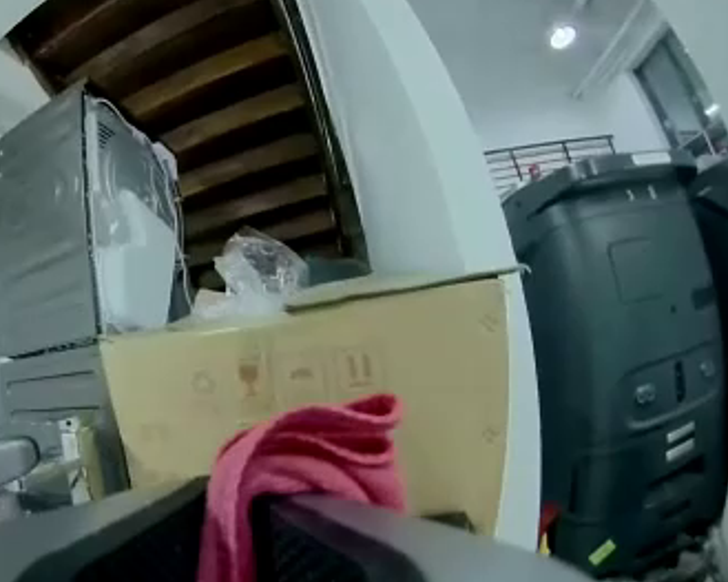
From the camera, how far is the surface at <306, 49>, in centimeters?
149.2 centimeters
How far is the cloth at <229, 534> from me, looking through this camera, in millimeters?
82 millimeters
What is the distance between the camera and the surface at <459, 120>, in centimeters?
63.1 centimeters
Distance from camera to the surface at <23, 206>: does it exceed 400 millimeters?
Yep
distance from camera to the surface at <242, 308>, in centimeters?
45.2 centimeters
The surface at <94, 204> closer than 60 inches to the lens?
Yep
